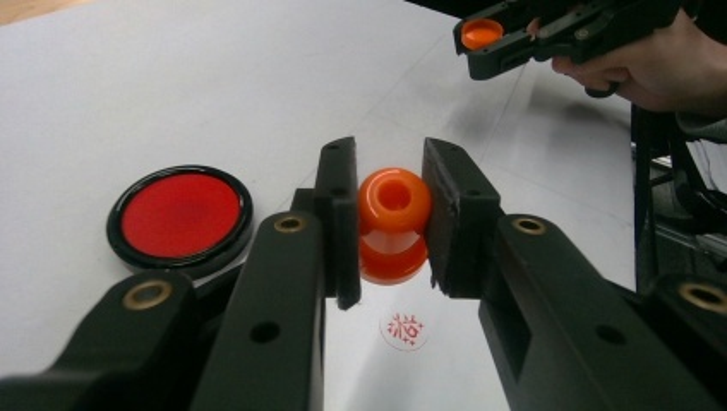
Give me the depth of the orange stamp. Round it.

4 inches

